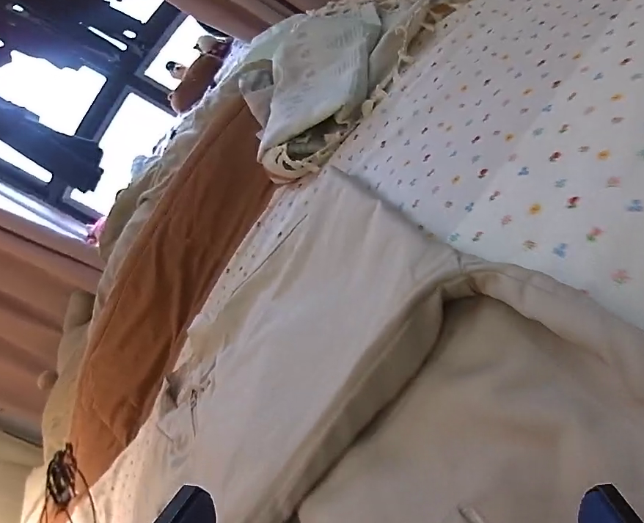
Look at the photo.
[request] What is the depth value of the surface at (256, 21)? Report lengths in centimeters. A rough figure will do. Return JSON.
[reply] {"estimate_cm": 133}
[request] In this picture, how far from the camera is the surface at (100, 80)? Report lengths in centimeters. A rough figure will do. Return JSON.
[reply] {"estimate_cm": 214}
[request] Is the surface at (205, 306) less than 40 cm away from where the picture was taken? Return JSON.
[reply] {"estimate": false}
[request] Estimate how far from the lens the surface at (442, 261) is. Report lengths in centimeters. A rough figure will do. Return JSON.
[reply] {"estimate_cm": 22}
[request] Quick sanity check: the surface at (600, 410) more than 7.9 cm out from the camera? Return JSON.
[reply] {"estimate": true}
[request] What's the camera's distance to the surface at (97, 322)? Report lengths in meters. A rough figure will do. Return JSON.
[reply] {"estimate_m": 0.85}
